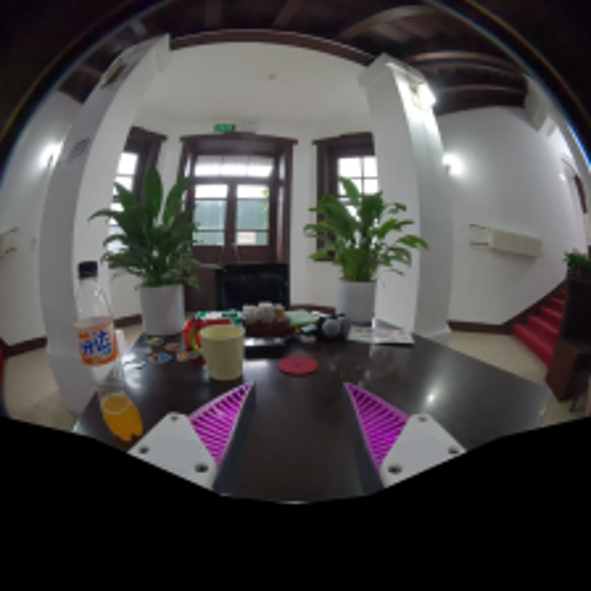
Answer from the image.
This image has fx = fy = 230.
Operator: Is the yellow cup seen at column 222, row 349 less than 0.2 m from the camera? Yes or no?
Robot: No.
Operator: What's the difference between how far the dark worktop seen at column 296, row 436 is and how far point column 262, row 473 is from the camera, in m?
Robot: 0.07
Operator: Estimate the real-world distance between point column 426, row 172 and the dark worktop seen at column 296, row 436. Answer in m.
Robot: 1.69
